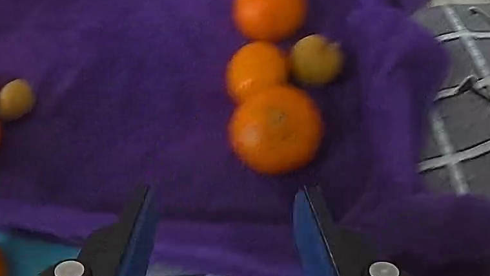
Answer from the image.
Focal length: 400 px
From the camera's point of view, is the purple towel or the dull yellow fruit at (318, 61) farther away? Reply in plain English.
That would be the purple towel.
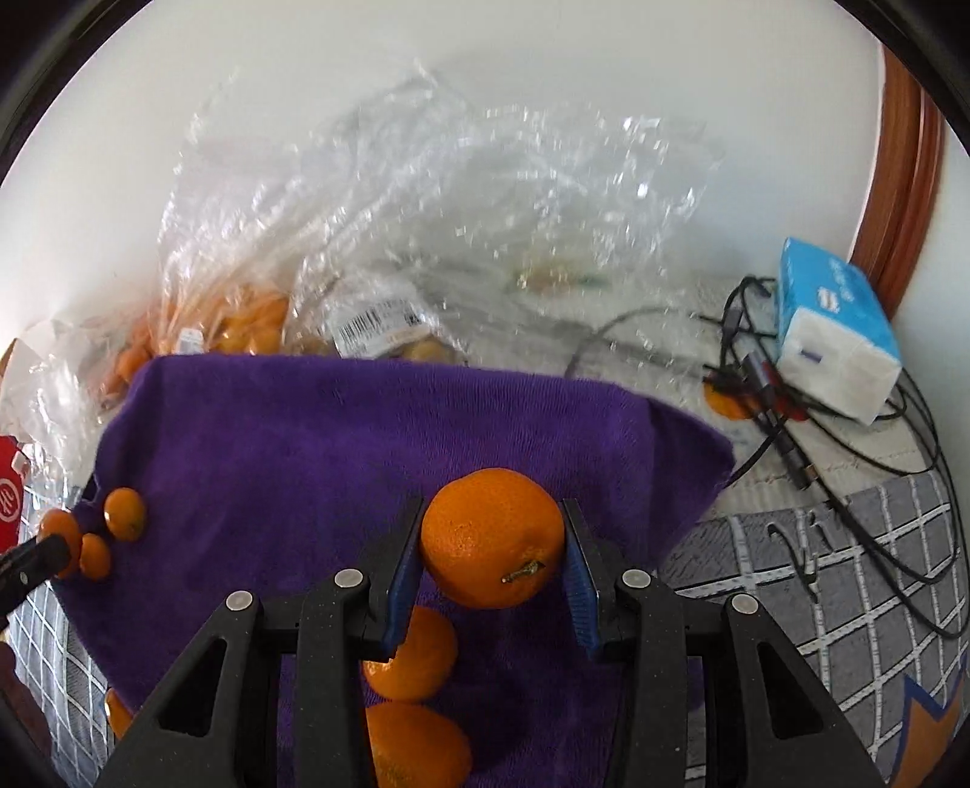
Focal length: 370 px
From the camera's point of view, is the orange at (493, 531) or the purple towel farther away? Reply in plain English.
That would be the purple towel.
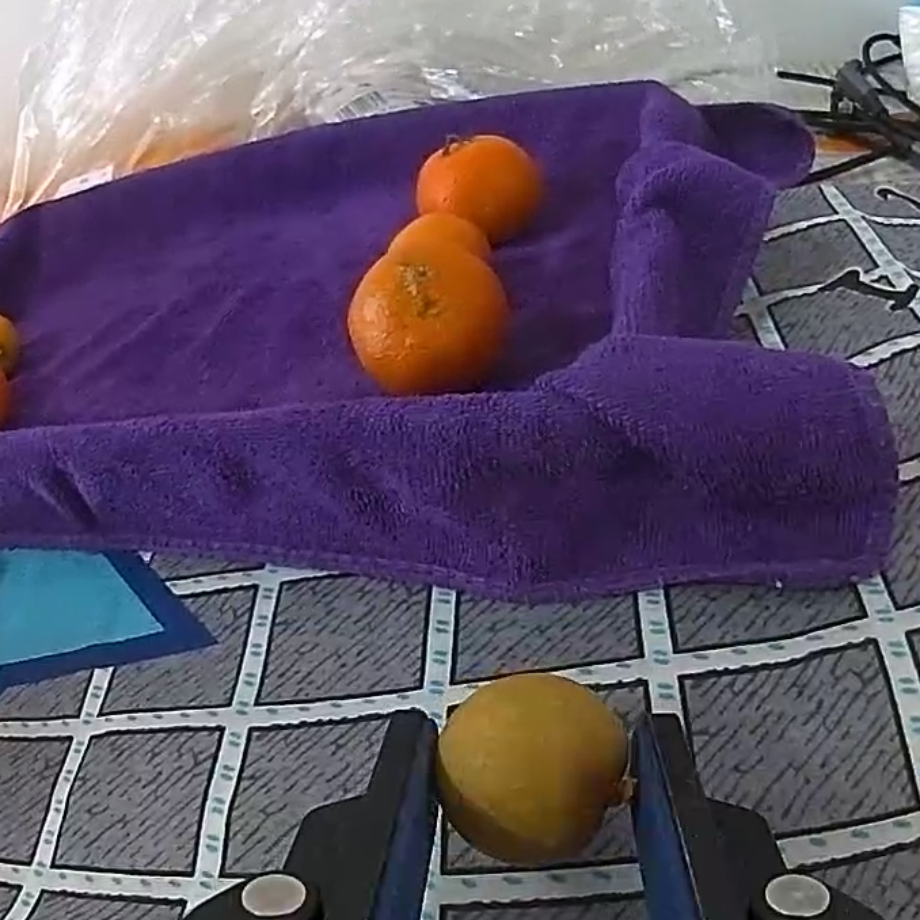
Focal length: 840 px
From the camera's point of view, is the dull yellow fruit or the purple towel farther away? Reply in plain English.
That would be the purple towel.
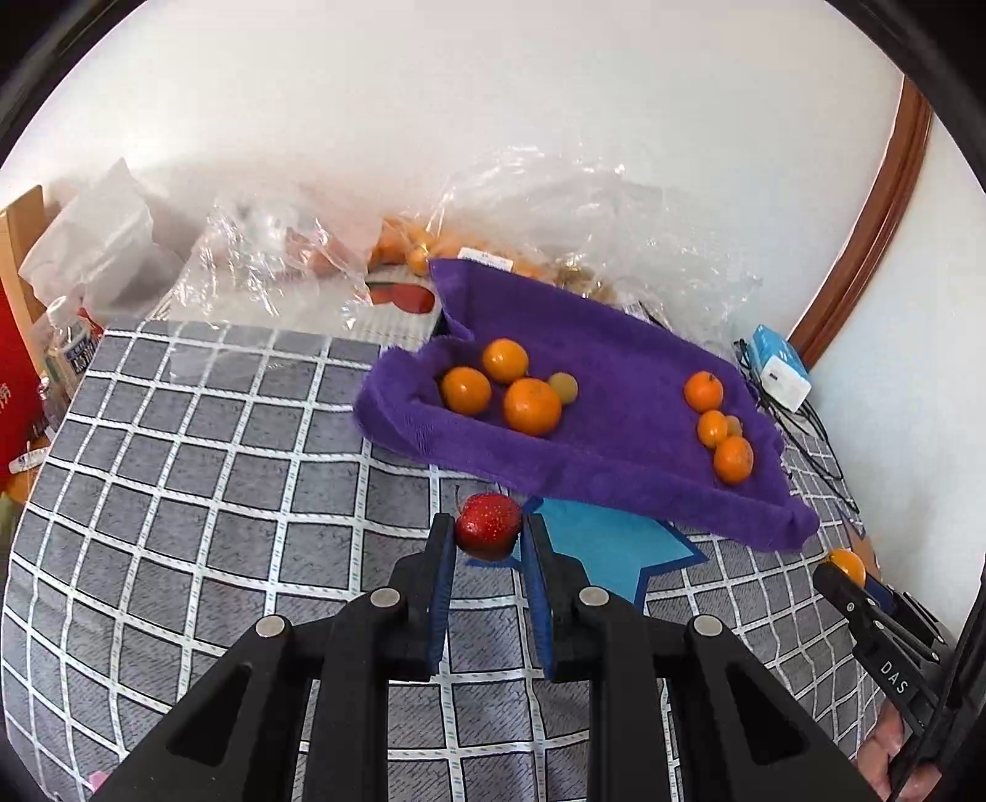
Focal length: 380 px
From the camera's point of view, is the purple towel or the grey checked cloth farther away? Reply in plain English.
That would be the purple towel.
